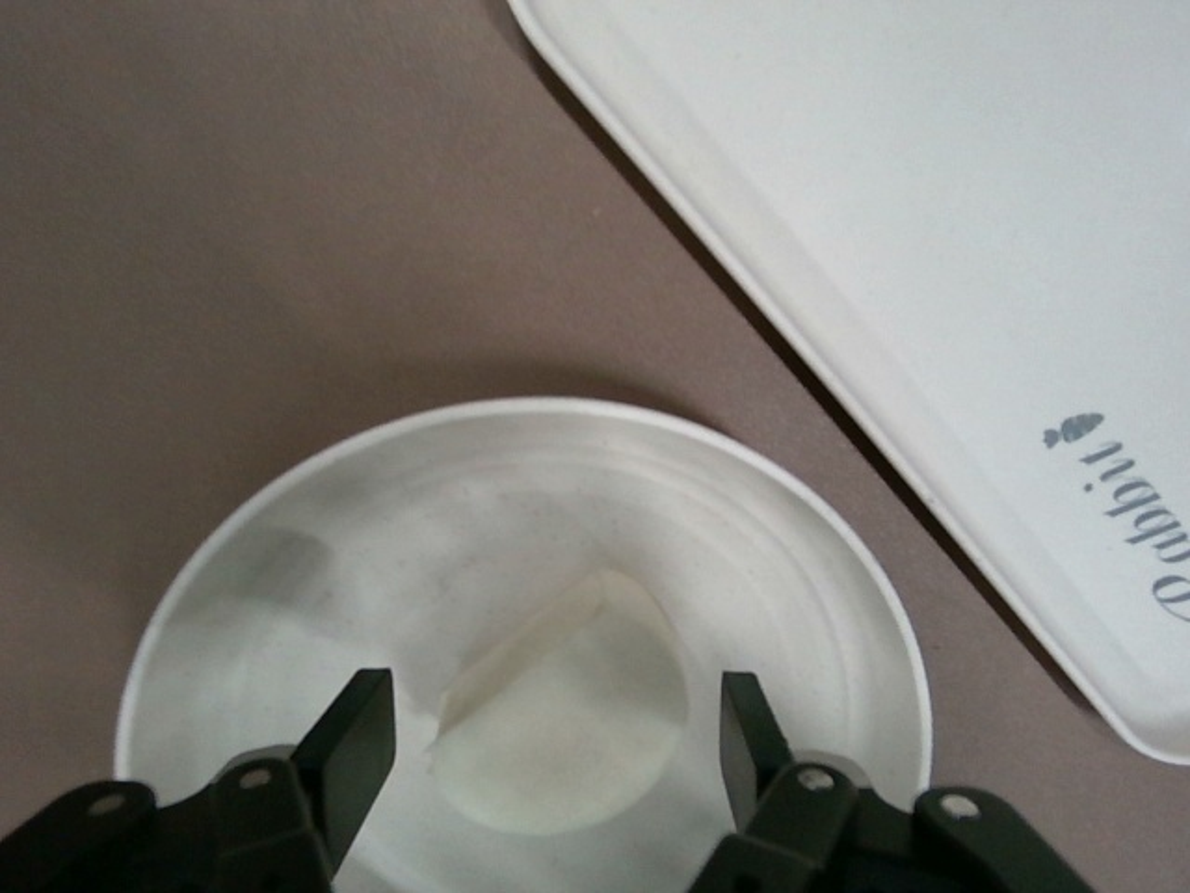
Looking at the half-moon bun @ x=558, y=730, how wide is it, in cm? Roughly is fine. 8
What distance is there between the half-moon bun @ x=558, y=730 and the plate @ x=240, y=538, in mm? 96
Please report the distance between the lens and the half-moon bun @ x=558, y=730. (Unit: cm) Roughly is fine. 20
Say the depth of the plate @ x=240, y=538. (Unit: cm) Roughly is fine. 16
